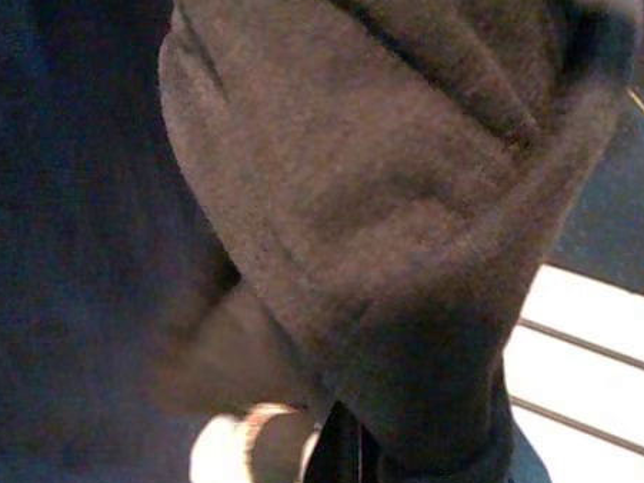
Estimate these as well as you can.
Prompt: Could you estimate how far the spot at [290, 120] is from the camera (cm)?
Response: 6 cm

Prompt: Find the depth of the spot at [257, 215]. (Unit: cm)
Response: 7 cm

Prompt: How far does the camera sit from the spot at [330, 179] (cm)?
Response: 6 cm

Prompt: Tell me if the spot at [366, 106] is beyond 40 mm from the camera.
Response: yep

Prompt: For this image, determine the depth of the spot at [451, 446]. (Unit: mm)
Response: 61 mm

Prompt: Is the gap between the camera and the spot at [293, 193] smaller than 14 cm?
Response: yep

